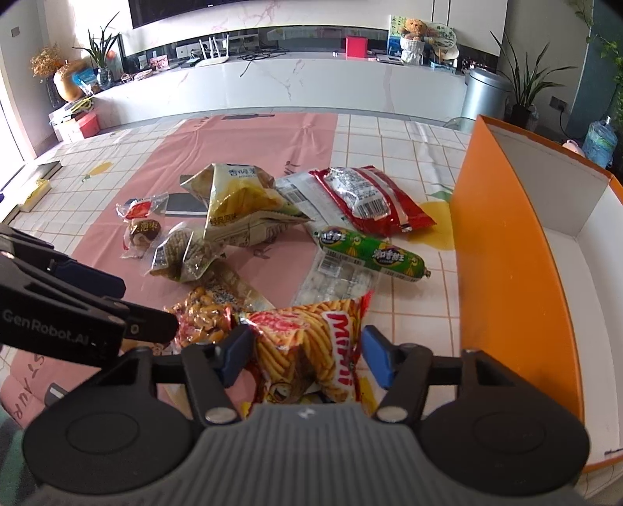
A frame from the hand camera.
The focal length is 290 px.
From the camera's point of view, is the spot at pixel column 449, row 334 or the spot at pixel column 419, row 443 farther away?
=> spot at pixel column 449, row 334
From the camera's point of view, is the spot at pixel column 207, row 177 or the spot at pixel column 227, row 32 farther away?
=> spot at pixel column 227, row 32
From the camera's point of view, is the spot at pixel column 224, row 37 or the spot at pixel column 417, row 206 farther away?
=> spot at pixel column 224, row 37
